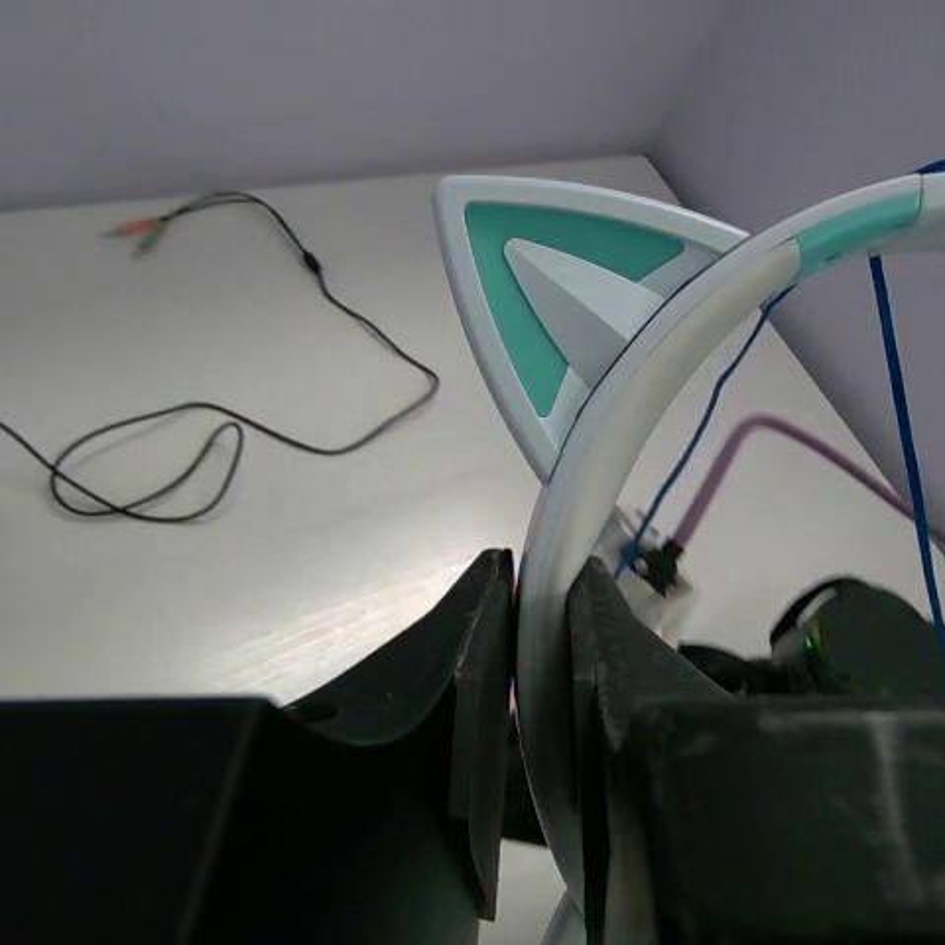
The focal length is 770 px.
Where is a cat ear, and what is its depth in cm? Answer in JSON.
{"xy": [567, 276], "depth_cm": 12.8}
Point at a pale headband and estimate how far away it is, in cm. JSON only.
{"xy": [597, 445], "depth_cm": 12.4}
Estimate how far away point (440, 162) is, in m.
0.818
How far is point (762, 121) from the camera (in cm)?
84.0
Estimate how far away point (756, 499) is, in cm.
74.8
